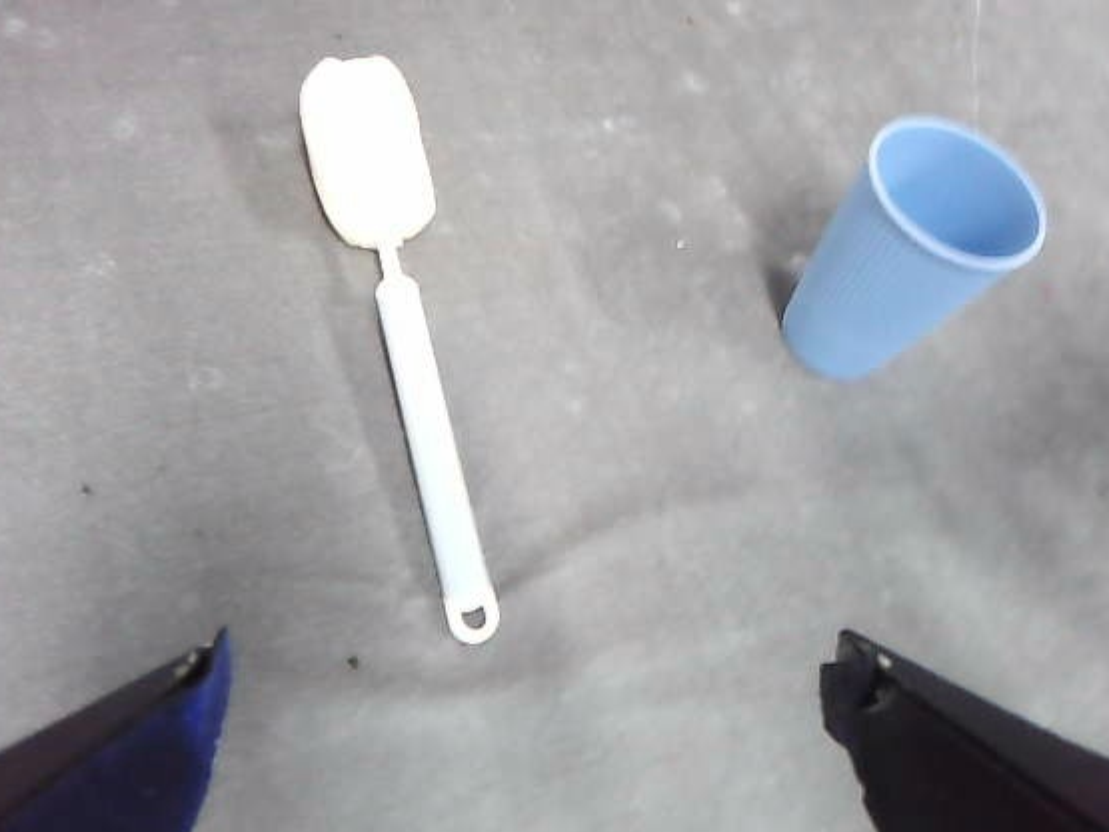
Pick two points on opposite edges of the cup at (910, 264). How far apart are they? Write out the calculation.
True size ≈ 7.2 cm
Opposite edges: (854, 185), (947, 315)
Apparent size = sqrt((947 - 854)^2 + (315 - 185)^2) = 160 px
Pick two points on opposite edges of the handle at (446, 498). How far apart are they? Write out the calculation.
True size ≈ 16.8 cm
Opposite edges: (395, 273), (479, 642)
Apparent size = sqrt((479 - 395)^2 + (642 - 273)^2) = 378 px
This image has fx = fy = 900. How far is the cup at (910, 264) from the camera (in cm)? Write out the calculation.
Distance from the camera = focal length * true size / apparent size = 900 * 7.2 / 160 = 40.5 cm
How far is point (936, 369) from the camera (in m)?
0.489
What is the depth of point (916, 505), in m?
0.443
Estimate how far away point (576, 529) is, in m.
0.395
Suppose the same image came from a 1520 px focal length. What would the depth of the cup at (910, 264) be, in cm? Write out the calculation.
Distance from the camera = focal length * true size / apparent size = 1520 * 7.2 / 160 = 68.4 cm
